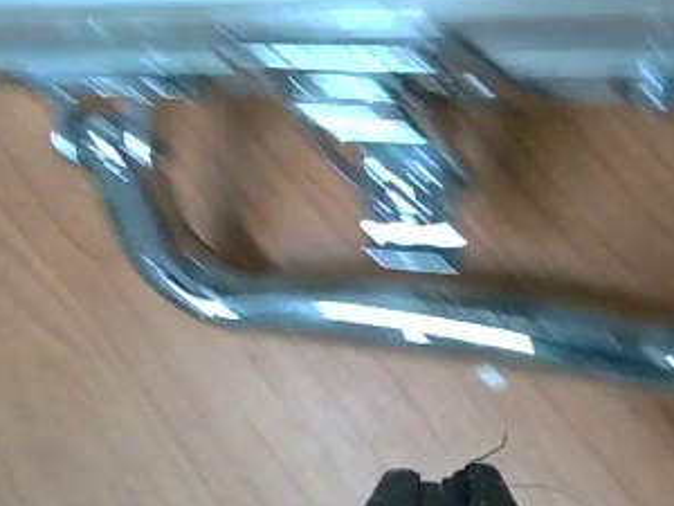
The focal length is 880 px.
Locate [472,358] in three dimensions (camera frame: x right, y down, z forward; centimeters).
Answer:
(2.1, 1.6, 13.3)

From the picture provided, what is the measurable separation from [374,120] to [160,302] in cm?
6.9

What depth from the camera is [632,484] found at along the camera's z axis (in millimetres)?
124

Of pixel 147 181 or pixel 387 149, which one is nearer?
pixel 387 149

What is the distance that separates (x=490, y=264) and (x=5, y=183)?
10.6 centimetres

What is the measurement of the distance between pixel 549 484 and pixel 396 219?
0.05 m

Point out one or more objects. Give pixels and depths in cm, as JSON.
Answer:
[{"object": "latch", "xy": [383, 147], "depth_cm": 11.7}, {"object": "chrome handle", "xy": [427, 315], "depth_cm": 13.1}]

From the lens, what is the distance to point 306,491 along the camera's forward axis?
151 mm

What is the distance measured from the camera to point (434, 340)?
0.13m

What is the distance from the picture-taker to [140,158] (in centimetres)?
14.2

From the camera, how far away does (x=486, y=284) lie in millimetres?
134

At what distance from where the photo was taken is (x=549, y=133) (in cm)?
12.9

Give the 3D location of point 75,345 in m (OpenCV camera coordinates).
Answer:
(-0.050, 0.017, 0.176)

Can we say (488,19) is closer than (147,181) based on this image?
Yes

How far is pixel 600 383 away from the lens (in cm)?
12.6

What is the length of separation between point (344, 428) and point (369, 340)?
0.02m

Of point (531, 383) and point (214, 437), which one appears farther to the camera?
point (214, 437)

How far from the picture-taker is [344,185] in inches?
5.77
